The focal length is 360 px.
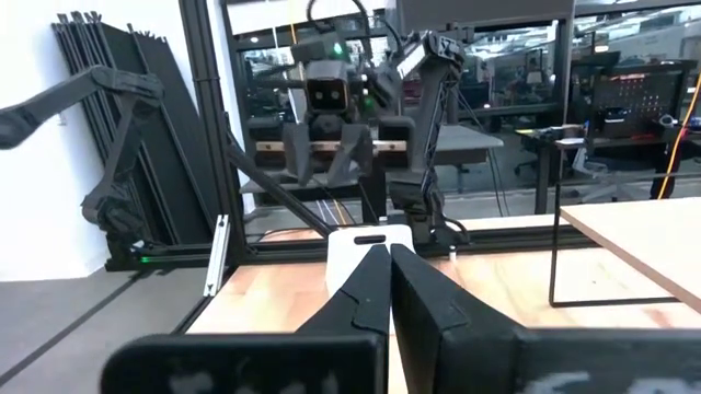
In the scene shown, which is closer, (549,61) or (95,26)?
(95,26)

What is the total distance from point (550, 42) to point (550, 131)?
1.403 meters

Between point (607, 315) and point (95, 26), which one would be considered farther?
point (95, 26)

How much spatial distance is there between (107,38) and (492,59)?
3.177 meters

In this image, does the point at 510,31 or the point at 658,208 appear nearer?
the point at 658,208

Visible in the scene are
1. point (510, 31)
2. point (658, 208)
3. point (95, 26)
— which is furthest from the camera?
point (510, 31)

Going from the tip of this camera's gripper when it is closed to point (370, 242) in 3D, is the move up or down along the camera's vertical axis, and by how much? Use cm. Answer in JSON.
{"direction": "down", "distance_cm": 5.8}

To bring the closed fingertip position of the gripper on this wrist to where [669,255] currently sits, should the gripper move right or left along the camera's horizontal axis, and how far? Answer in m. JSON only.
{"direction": "right", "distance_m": 0.271}

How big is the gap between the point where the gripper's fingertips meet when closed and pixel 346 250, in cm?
47.3

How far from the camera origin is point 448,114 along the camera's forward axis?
148.3cm

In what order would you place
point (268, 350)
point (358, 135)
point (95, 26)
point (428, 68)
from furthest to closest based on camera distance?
point (95, 26), point (428, 68), point (358, 135), point (268, 350)

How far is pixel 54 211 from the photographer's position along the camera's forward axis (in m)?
2.532

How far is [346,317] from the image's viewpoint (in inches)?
2.43

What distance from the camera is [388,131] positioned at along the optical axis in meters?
0.393

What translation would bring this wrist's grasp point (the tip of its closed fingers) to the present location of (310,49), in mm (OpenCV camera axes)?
(-61, -181, 278)

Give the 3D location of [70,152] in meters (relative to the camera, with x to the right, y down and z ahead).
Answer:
(-2.115, -0.334, 2.588)

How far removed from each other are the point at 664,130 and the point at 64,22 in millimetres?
3837

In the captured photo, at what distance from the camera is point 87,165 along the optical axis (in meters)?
2.696

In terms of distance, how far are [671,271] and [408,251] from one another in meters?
0.318

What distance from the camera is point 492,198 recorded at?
11.078 feet

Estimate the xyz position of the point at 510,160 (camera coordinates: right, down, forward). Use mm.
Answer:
(1566, -382, 3592)

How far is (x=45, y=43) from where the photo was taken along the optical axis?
2.351 metres

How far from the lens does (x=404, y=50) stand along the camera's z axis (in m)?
0.567

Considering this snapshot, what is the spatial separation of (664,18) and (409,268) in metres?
4.478

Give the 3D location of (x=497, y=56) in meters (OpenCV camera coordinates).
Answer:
(1.343, -1.350, 3.359)

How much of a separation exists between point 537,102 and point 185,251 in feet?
11.729

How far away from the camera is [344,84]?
0.365 metres
